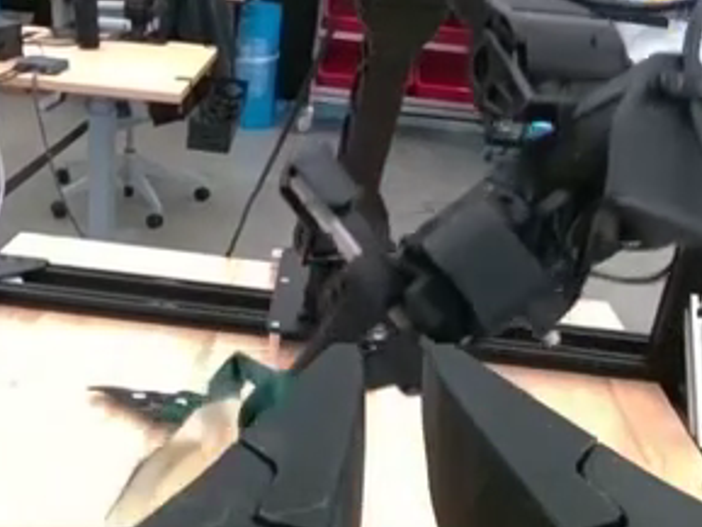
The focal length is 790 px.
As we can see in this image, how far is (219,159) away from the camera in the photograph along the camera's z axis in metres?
4.115

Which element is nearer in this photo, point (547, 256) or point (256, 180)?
point (547, 256)

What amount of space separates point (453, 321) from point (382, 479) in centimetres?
33.3

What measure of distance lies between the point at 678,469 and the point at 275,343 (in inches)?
15.86

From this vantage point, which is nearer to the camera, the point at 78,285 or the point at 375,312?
the point at 375,312

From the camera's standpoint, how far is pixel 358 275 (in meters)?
0.362

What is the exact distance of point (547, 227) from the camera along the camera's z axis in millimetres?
354

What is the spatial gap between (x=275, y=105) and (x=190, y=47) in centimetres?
210.6

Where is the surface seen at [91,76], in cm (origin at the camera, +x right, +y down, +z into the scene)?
(-72.5, -52.1, 215.5)

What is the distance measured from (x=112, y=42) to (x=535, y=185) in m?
2.531

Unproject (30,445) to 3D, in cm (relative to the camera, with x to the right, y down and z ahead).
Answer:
(-26.0, 14.8, 63.0)

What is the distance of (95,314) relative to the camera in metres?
0.834

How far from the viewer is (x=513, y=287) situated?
319 mm

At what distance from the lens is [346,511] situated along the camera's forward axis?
0.248 ft

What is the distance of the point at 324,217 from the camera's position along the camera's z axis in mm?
378

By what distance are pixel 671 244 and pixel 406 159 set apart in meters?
4.118

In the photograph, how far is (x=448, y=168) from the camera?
14.106ft

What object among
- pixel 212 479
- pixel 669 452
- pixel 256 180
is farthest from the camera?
pixel 256 180

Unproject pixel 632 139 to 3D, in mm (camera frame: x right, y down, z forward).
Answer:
(113, -50, 318)

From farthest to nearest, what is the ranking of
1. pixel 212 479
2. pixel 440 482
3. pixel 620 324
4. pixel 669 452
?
pixel 620 324, pixel 669 452, pixel 440 482, pixel 212 479

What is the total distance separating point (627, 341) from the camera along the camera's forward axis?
88.2cm

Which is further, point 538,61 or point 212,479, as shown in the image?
point 538,61

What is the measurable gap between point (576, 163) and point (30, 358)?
58.3 centimetres
